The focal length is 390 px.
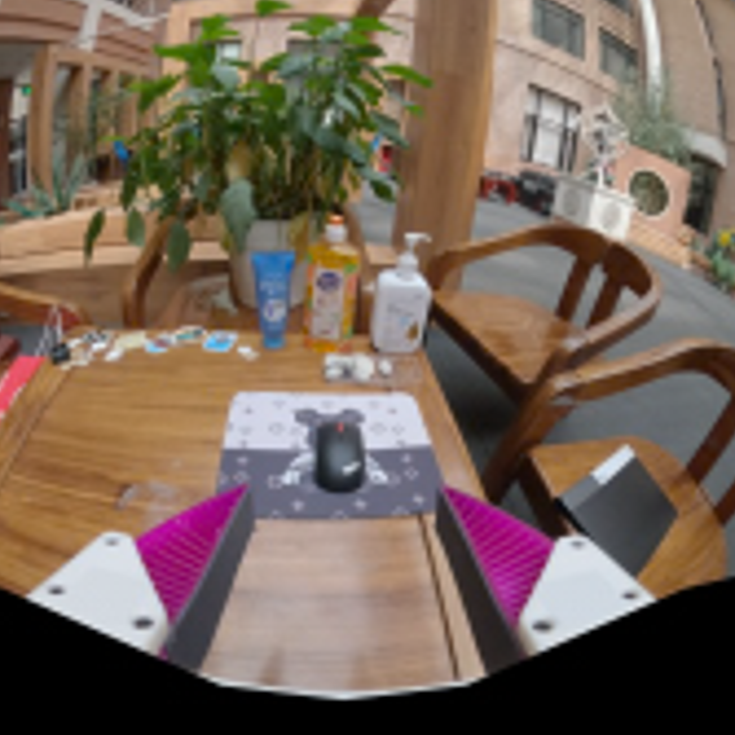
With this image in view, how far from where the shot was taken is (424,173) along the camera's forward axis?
1499 millimetres

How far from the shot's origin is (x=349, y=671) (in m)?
0.244

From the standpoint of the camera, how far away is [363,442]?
44.4cm

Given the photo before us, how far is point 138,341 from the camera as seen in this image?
592mm

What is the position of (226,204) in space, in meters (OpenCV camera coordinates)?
(-0.300, -0.350, 0.737)

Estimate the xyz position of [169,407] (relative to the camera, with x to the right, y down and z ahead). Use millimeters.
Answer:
(-268, 56, 475)

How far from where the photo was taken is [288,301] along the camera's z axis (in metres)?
0.603

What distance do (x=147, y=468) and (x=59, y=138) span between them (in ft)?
20.498

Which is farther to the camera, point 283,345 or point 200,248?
point 200,248

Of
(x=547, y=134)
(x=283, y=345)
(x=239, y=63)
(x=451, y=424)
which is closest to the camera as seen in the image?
(x=451, y=424)

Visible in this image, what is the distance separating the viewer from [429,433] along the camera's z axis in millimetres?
503

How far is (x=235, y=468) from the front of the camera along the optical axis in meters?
0.410

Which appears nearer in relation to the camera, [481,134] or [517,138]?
[481,134]

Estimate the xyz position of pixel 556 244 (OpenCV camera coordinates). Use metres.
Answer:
(0.749, -0.472, 1.324)

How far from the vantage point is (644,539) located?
1.694ft

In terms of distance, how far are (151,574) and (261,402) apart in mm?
438

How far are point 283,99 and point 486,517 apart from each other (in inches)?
46.17

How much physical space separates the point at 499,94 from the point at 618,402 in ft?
21.490

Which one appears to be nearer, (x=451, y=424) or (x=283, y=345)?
(x=451, y=424)

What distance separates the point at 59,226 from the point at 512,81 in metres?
7.393

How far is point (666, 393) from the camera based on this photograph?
5.733 feet

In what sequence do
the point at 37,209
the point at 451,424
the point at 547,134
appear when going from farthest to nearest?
the point at 547,134
the point at 37,209
the point at 451,424

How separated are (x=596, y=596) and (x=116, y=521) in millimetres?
419
